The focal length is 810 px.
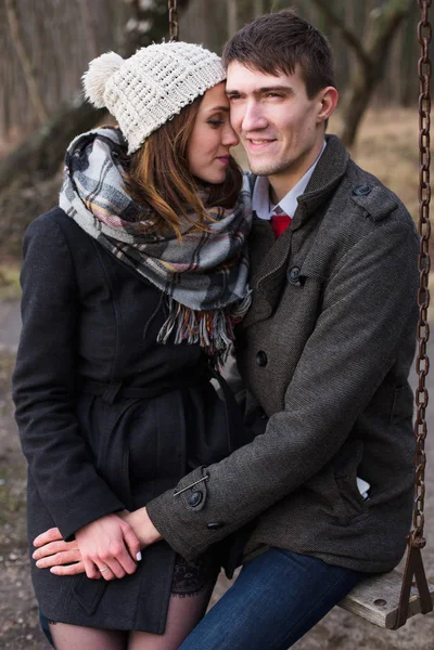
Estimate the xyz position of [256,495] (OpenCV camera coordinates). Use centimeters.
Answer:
(10, 43, 204)

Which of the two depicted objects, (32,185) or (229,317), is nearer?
(229,317)

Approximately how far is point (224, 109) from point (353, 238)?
53cm

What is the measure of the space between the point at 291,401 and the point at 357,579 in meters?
0.53

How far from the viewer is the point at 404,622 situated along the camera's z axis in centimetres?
204

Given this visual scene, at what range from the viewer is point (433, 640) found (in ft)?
10.3

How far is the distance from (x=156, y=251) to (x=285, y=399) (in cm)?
51

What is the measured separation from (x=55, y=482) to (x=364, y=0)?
18606 mm

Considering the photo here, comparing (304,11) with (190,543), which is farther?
(304,11)

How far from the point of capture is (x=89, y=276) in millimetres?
2109

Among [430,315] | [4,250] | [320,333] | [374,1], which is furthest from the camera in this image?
[374,1]

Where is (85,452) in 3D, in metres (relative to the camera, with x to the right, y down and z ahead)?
(-0.35, 0.34, 2.14)

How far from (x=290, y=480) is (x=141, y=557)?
45 centimetres

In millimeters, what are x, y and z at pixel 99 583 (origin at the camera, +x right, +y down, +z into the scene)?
(-308, 677, 2105)

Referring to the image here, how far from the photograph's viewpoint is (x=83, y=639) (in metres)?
2.10

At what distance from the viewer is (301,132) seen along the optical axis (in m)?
2.17

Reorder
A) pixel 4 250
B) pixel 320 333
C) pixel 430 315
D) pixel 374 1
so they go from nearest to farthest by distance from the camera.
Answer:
pixel 320 333 < pixel 430 315 < pixel 4 250 < pixel 374 1

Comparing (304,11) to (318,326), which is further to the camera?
(304,11)

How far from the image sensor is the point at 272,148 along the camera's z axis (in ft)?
7.13

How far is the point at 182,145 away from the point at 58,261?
454mm

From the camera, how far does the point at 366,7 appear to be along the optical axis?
59.2 ft

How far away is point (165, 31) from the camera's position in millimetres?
7988

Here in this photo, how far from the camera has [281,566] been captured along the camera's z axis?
6.87ft
